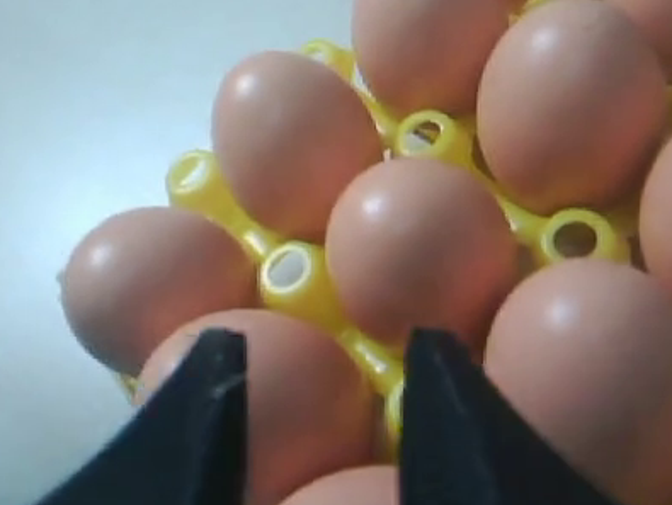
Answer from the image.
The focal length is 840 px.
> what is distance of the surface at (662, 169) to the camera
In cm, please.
17.1 cm
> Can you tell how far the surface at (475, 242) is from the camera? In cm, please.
17.7 cm
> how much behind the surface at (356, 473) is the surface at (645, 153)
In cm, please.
2.5 cm
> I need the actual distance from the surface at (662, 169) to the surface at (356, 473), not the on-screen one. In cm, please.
8.6 cm
